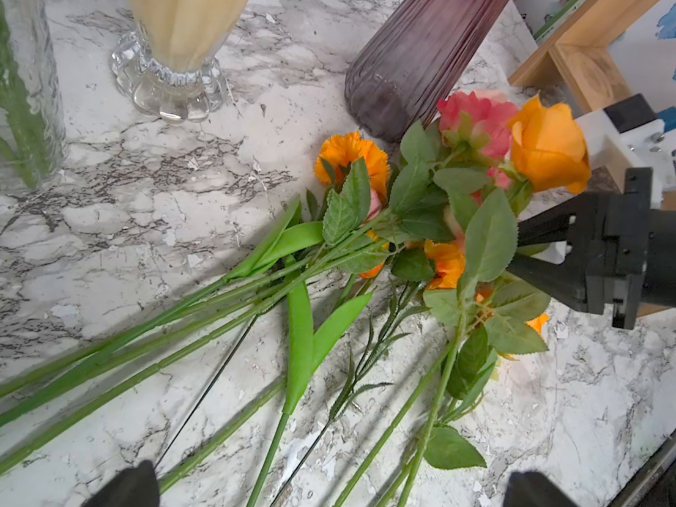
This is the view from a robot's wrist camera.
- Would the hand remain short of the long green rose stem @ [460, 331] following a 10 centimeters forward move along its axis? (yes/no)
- yes
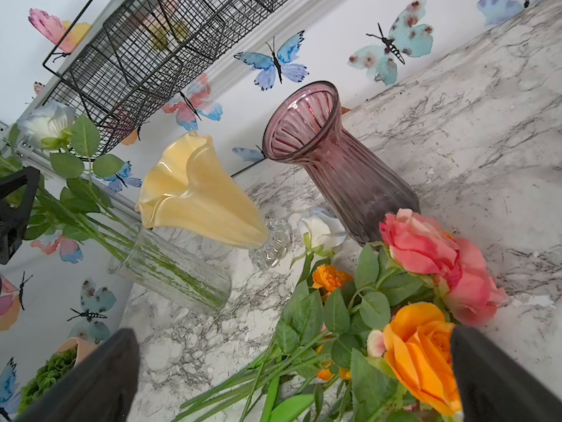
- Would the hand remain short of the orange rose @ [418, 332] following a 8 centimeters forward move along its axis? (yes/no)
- yes
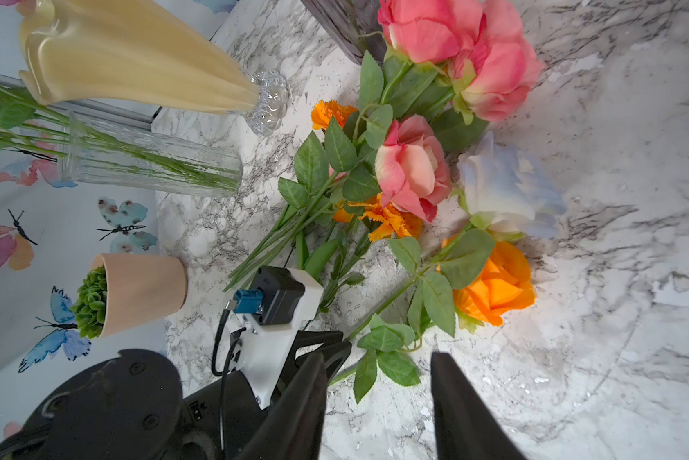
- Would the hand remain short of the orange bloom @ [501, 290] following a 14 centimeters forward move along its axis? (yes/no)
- no
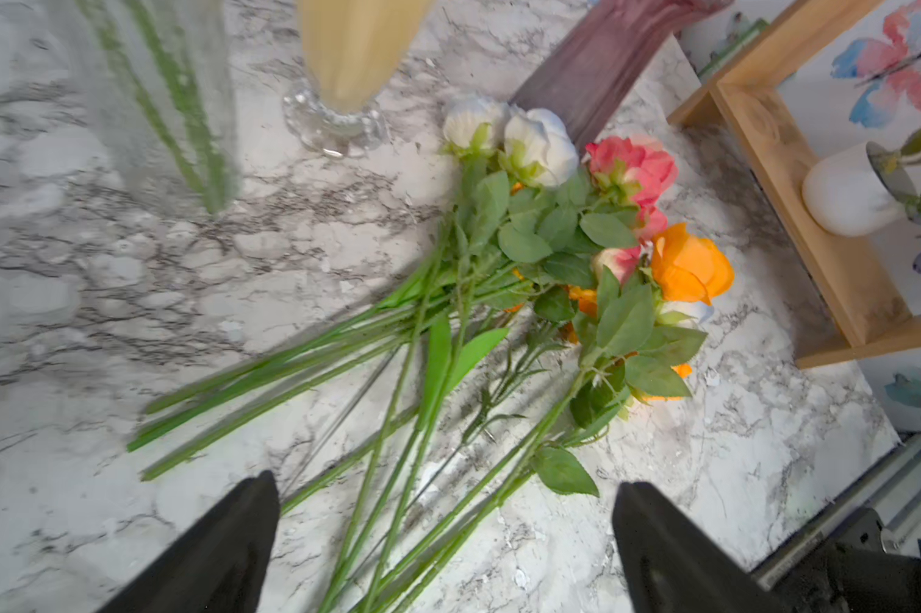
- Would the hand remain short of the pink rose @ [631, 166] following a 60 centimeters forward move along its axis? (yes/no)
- no
